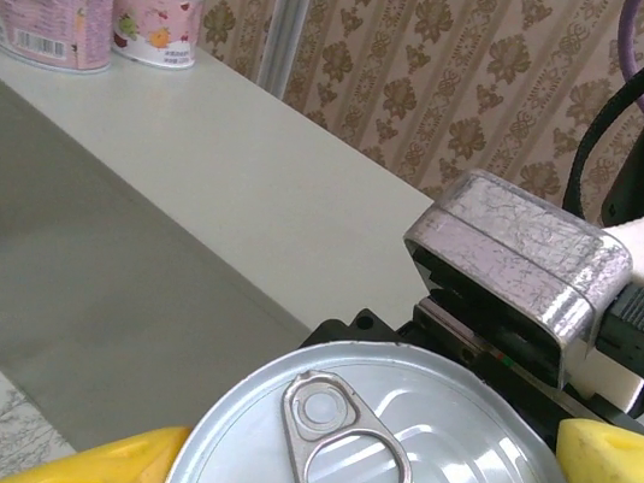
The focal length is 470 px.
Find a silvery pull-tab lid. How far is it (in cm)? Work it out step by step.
Location: (324, 412)
Edge pixels: (292, 461), (396, 439)
Size in the image = √((396 - 292)² + (461 - 439)²) = 106 px
Physical size ≈ 1.9 cm
Distance = focal length · physical size / size in the image = 470 · 1.9 / 106 = 8.4 cm
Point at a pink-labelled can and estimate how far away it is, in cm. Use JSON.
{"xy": [155, 22], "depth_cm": 37.1}
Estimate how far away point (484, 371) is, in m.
0.136
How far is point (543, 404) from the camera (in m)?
0.129
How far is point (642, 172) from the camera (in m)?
0.153
